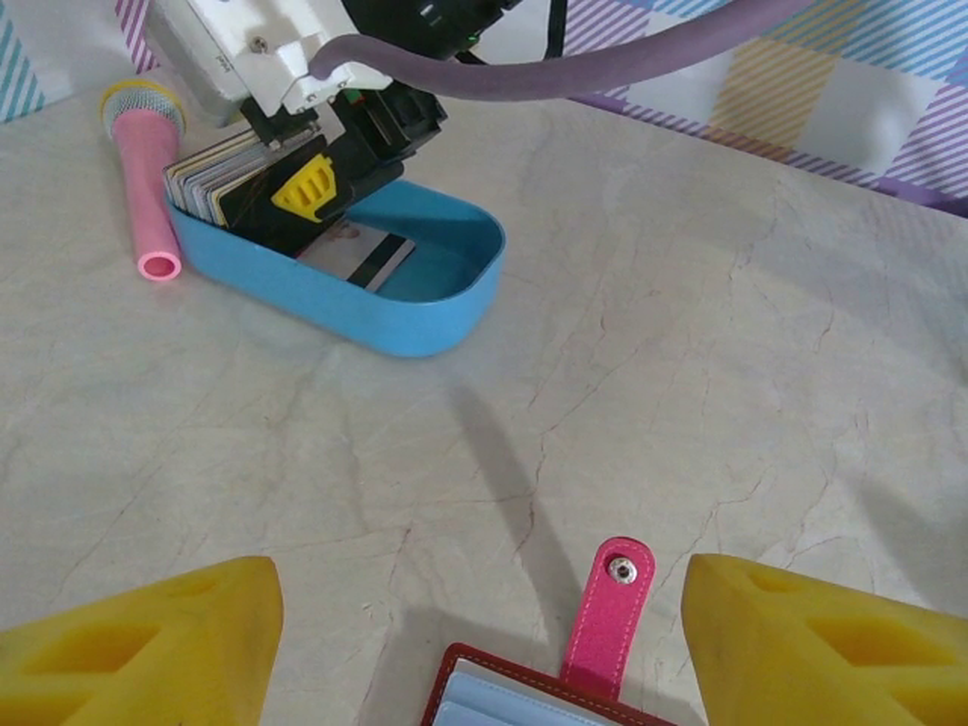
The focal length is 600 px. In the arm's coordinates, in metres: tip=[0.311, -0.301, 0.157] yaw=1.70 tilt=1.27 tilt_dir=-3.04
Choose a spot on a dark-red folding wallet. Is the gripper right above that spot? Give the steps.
Dark-red folding wallet: at (515, 698)
Spot straight below the gripper: below the image
Error right in the image ≈ 0.025 m
Error up in the image ≈ 0.023 m
Image right, in the arm's axes = (cos(yaw), sin(yaw)) = (cos(1.70), sin(1.70)) = (-0.129, 0.992)
Image up, in the arm's axes = (-sin(yaw), cos(yaw)) = (-0.992, -0.129)
Move = error right × image right + error up × image up = 0.025 × (-0.129, 0.992) + 0.023 × (-0.992, -0.129) = (-0.026, 0.022) m
Target = tip + move = (0.311, -0.301) + (-0.026, 0.022) = (0.285, -0.279) m
Length of the move = √((-0.026)² + 0.022²) = 0.034 m
Lined up (within 0.02 m)? 0.034 ≥ 0.02, so no
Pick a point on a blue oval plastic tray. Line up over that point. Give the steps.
Blue oval plastic tray: at (409, 310)
Spot straight below the gripper: below the image
Error right in the image ≈ -0.023 m
Error up in the image ≈ 0.177 m
Image right, in the arm's axes = (cos(yaw), sin(yaw)) = (cos(1.70), sin(1.70)) = (-0.129, 0.992)
Image up, in the arm's axes = (-sin(yaw), cos(yaw)) = (-0.992, -0.129)
Move = error right × image right + error up × image up = -0.023 × (-0.129, 0.992) + 0.177 × (-0.992, -0.129) = (-0.173, -0.046) m
Target = tip + move = (0.311, -0.301) + (-0.173, -0.046) = (0.138, -0.347) m
Length of the move = √((-0.173)² + (-0.046)²) = 0.179 m
Lined up already (within 0.02 m)? 0.179 ≥ 0.02, so no
